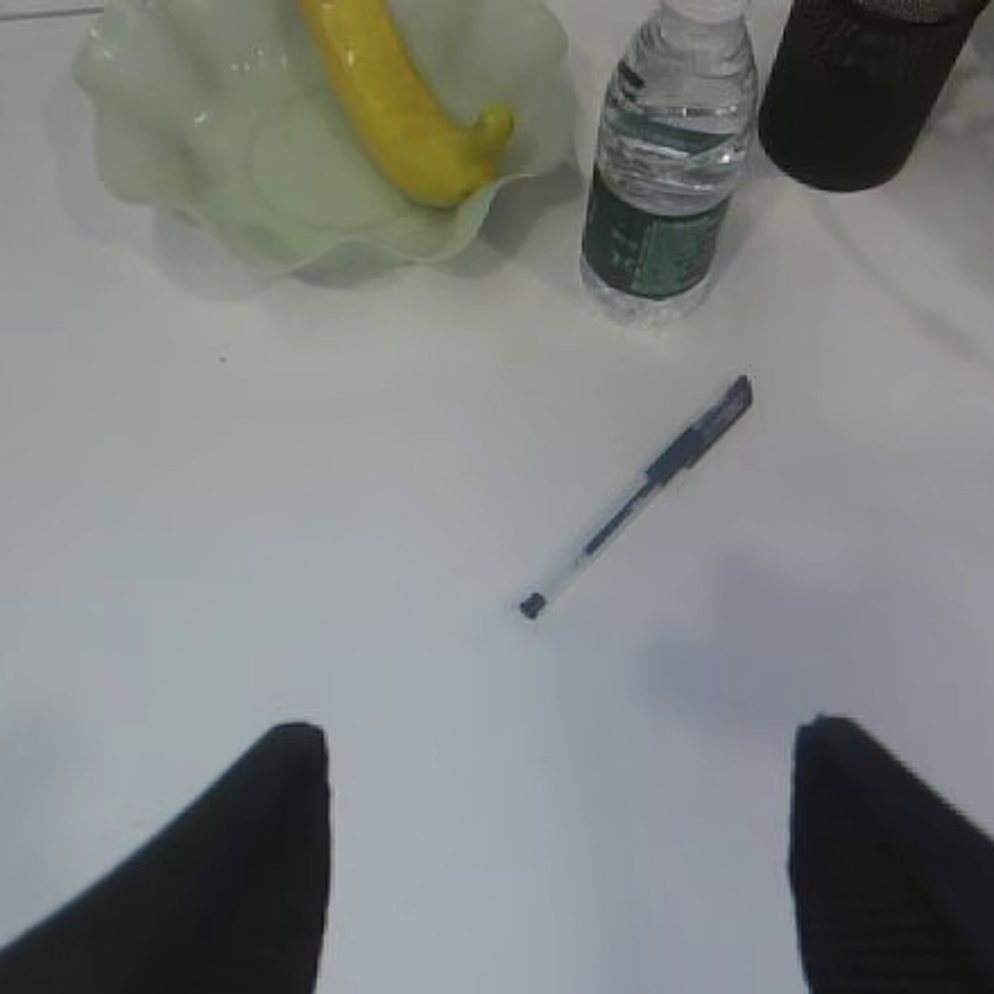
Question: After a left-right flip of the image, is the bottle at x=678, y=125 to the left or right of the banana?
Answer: left

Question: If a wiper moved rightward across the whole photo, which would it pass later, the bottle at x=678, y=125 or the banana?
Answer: the bottle

